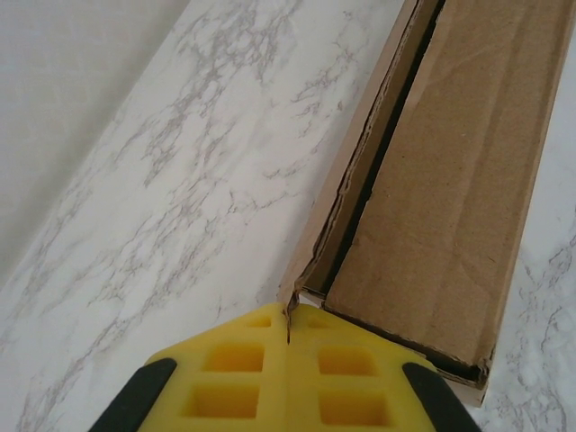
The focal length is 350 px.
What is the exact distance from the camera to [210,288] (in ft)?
1.106

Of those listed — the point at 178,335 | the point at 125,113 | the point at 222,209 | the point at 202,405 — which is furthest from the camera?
the point at 125,113

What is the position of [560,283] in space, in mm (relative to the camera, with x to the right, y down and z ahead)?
(176, 44, 224)

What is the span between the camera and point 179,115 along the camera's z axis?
492mm

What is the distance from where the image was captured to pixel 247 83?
0.459 meters

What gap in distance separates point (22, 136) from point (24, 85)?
69mm

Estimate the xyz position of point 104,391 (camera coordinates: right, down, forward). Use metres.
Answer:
(-0.174, 0.170, 0.334)

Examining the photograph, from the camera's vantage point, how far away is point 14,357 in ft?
1.342

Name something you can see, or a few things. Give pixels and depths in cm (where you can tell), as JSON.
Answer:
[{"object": "paper box", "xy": [450, 198]}, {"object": "marble table", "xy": [171, 189], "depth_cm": 42.7}]

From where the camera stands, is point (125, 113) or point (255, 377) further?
point (125, 113)

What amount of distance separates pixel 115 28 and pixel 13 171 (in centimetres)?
27.6

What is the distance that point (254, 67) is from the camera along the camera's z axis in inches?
18.41

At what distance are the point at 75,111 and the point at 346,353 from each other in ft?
2.011

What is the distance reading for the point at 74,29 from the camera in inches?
20.38

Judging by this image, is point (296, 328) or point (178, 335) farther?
point (178, 335)

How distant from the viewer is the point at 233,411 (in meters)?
0.061

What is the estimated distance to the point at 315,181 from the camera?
34.2 centimetres

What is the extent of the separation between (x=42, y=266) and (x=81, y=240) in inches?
2.74
